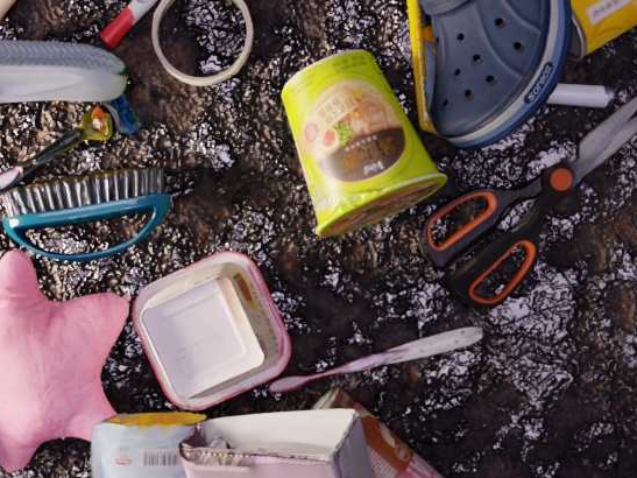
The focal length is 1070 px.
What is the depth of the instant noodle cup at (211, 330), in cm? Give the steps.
Edges: (183, 268), (239, 394)
Actual span parallel to the image plane ≈ 11.1 cm
Apparent span = √((239 - 183)² + (394 - 268)²) = 138 px
Depth = focal length × actual span / apparent span = 1070 × 11.1 / 138 = 86.1 cm
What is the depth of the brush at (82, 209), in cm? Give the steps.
Edges: (4, 230), (170, 204)
Actual span parallel to the image plane ≈ 14.2 cm
Apparent span = √((170 - 4)² + (230 - 204)²) = 168 px
Depth = focal length × actual span / apparent span = 1070 × 14.2 / 168 = 90.4 cm
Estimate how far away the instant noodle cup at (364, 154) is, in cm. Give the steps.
Edges: (312, 64), (389, 217)
Actual span parallel to the image plane ≈ 13.8 cm
Apparent span = √((389 - 312)² + (217 - 64)²) = 171 px
Depth = focal length × actual span / apparent span = 1070 × 13.8 / 171 = 86.4 cm
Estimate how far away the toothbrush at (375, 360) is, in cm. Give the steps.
Edges: (268, 388), (483, 333)
Actual span parallel to the image plane ≈ 18.8 cm
Apparent span = √((483 - 268)² + (388 - 333)²) = 222 px
Depth = focal length × actual span / apparent span = 1070 × 18.8 / 222 = 90.6 cm
